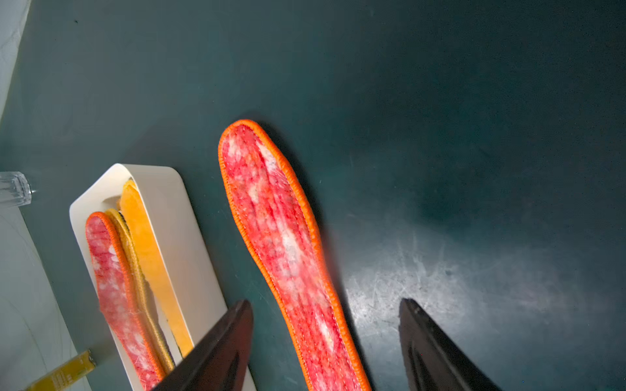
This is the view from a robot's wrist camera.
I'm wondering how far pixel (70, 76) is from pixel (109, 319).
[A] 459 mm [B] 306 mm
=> B
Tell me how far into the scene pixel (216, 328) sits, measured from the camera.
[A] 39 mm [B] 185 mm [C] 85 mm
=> C
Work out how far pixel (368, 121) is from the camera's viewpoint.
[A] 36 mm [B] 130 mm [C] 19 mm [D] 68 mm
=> B
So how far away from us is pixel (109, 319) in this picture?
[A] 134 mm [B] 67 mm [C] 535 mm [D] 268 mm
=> D
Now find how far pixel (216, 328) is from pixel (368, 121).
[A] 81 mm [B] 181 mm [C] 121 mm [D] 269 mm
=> C
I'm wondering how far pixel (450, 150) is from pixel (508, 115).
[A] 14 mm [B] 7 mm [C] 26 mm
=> C
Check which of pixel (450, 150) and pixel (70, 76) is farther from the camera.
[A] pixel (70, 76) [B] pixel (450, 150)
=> A
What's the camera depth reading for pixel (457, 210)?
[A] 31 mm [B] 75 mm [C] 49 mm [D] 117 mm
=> D
